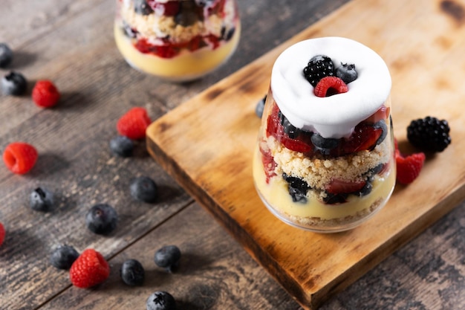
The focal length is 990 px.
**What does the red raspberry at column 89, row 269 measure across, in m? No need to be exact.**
0.02 m

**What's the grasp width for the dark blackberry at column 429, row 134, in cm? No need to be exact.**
2 cm

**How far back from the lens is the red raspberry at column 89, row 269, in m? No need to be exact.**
0.54 m

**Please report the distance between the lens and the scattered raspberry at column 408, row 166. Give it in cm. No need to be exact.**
55 cm

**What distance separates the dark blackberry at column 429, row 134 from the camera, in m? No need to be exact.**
0.56 m

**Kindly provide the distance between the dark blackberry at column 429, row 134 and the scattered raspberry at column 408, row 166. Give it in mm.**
24 mm

